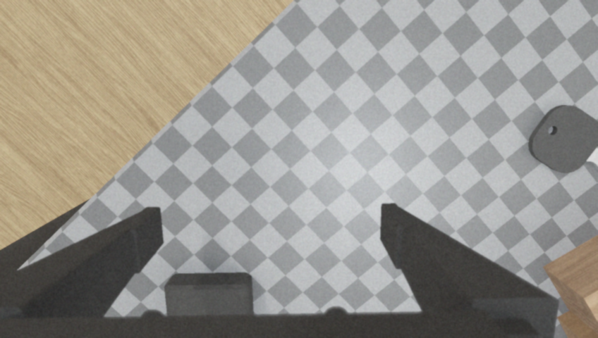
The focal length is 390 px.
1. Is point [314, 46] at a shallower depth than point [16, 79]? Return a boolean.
true
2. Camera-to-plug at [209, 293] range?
about 17.7 cm
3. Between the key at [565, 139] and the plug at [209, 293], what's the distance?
about 17.3 cm
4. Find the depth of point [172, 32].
about 88.7 cm
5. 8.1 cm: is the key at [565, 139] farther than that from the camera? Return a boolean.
true
